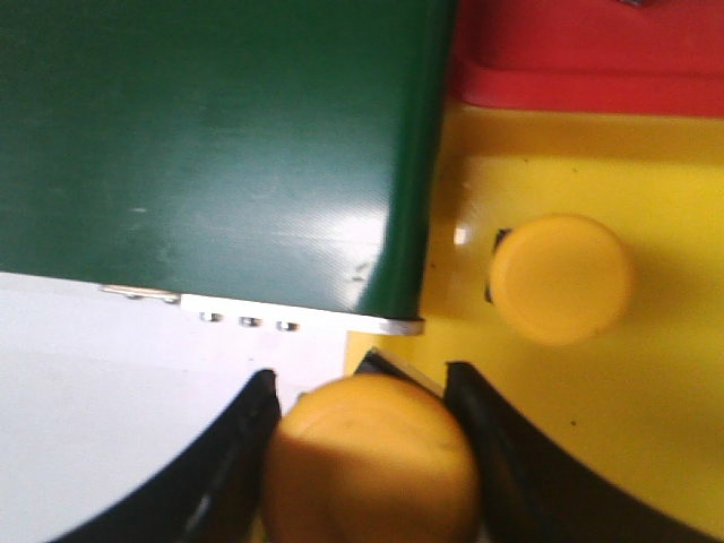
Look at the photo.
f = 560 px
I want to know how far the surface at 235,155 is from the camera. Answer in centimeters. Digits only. 18.5
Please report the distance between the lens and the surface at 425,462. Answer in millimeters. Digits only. 90
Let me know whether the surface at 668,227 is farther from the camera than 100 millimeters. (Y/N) Y
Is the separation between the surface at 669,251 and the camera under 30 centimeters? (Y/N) Y
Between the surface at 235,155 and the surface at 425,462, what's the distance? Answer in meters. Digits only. 0.127
